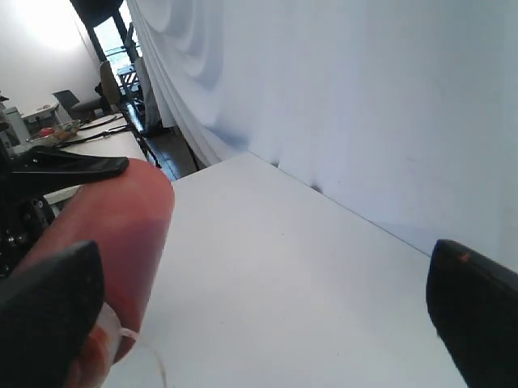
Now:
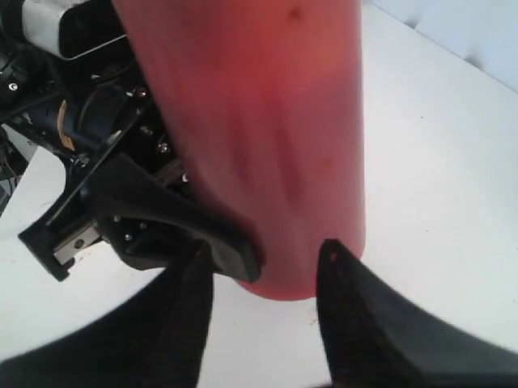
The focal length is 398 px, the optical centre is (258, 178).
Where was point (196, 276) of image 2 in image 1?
on the gripper
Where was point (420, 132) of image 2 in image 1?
[280, 246]
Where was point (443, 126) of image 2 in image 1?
[295, 238]
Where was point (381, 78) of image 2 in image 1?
[254, 208]
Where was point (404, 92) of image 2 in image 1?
[269, 217]
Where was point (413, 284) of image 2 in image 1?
[275, 359]
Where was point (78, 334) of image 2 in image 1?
on the gripper
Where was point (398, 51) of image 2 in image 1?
[265, 186]
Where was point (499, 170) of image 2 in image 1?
[330, 264]
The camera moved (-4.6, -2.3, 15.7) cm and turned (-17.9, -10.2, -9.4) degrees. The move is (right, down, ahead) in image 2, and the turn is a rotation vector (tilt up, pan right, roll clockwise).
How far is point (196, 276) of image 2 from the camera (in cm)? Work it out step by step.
In image 1: it moves with the camera, so can't triangulate
Depth ~ 9.6 cm
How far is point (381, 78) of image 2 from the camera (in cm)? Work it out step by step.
In image 1: (254, 208)
Lens distortion: small
With the camera's turn undone = (254, 208) rotated by (17.9, 10.2, 9.4) degrees = (332, 87)
Shift in x = 332 - 381 = -49 px
Pixels from centre = 332 - 258 = 74 px
Depth = (focal length * move right - pixels from centre * move ahead) / shift = (398 * (-4.6) - 74 * 15.7) / (-49) = (-1830.8 - 1161.8) / (-49) = -2992.6 / (-49) = 61.1 cm
